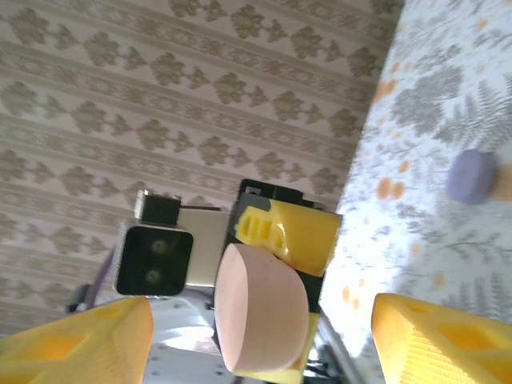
Q1. How far off is the case seen at 260,307 from the hand's fingertips?
A1. approx. 0.3 in

